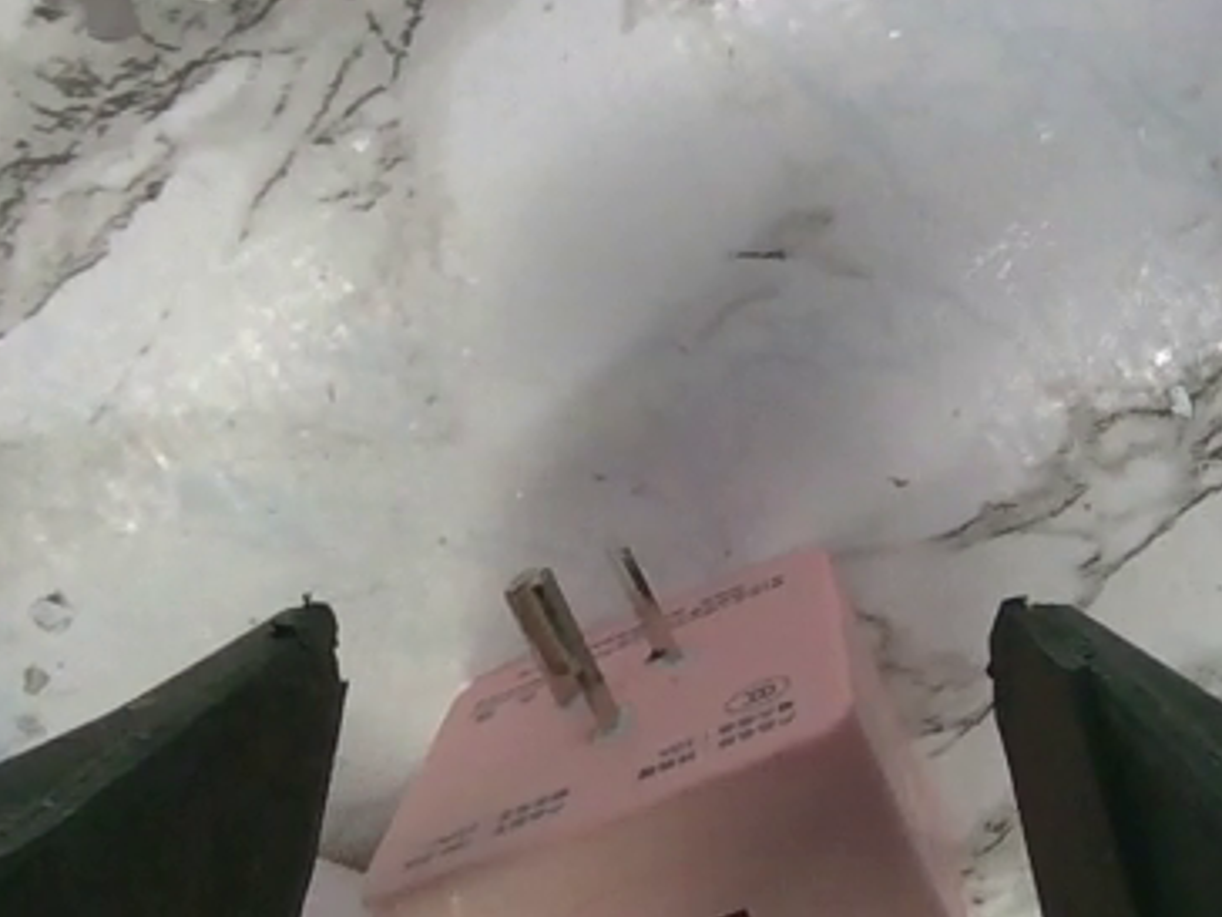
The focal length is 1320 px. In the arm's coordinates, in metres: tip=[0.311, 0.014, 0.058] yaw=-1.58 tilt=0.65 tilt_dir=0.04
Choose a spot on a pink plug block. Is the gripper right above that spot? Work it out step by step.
Pink plug block: at (669, 905)
Spot straight below the gripper: (702, 536)
Offset right in the picture: about -0.001 m
Offset up in the picture: about -0.025 m
Picture right, in the arm's axes = (cos(yaw), sin(yaw)) = (cos(-1.58), sin(-1.58)) = (-0.009, -1.000)
Picture up, in the arm's axes = (-sin(yaw), cos(yaw)) = (1.000, -0.009)
Move = offset right * picture right + offset up * picture up = -0.001 * (-0.009, -1.000) + (-0.025) * (1.000, -0.009) = (-0.025, 0.001) m
New position = tip + move = (0.311, 0.014) + (-0.025, 0.001) = (0.286, 0.015) m
Distance to move = sqrt((-0.025)^2 + 0.001^2) = 0.025 m
Lined up (within 0.02 m)? 0.025 >= 0.02, so no
